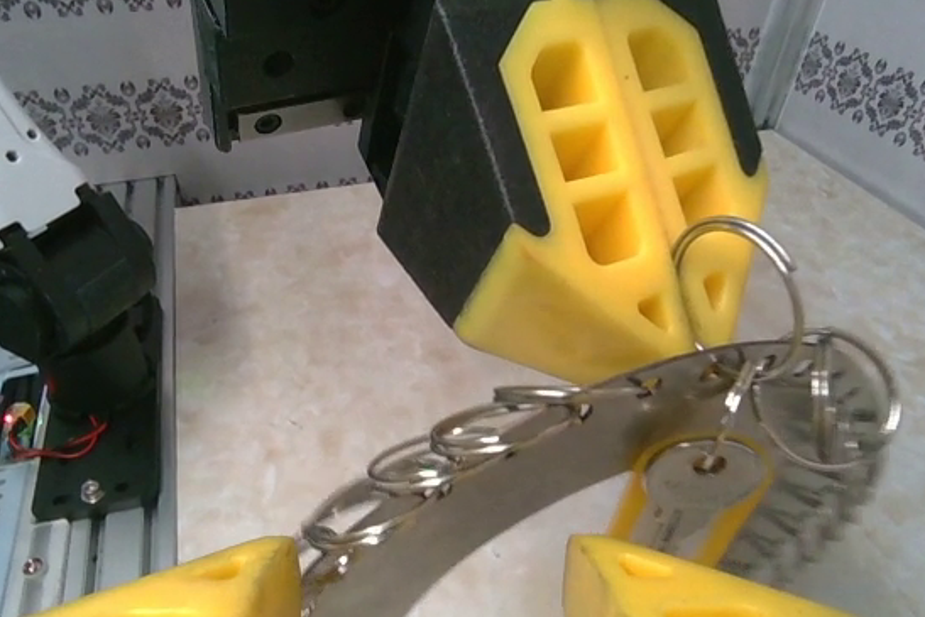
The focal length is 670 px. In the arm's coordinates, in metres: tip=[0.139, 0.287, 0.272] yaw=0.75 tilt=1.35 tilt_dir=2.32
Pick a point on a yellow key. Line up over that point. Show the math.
Yellow key: pixel (709, 499)
Going straight down, the gripper lands: below the image
Error right in the image ≈ 0.043 m
Error up in the image ≈ 0.012 m
Image right, in the arm's axes = (cos(yaw), sin(yaw)) = (cos(0.75), sin(0.75)) = (0.732, 0.682)
Image up, in the arm's axes = (-sin(yaw), cos(yaw)) = (-0.682, 0.732)
Move = error right * image right + error up * image up = 0.043 * (0.732, 0.682) + 0.012 * (-0.682, 0.732) = (0.023, 0.038) m
New position = tip + move = (0.139, 0.287) + (0.023, 0.038) = (0.162, 0.325) m
Distance to move = sqrt(0.023^2 + 0.038^2) = 0.044 m
Lined up already (within 0.02 m)? 0.044 >= 0.02, so no
